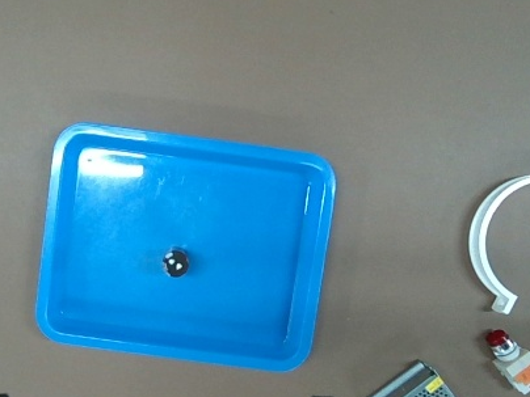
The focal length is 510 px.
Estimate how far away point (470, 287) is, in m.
0.640
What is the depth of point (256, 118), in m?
0.620
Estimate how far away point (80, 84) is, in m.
0.613
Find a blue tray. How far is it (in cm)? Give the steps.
Position in the image: (71, 320)
Edges: (45, 229), (325, 266)
Span in pixels = √((325 - 45)² + (266 - 229)²) = 282 px
True span ≈ 33.3 cm
Depth = focal length × true span / span in pixels = 510 × 33.3 / 282 = 60.2 cm
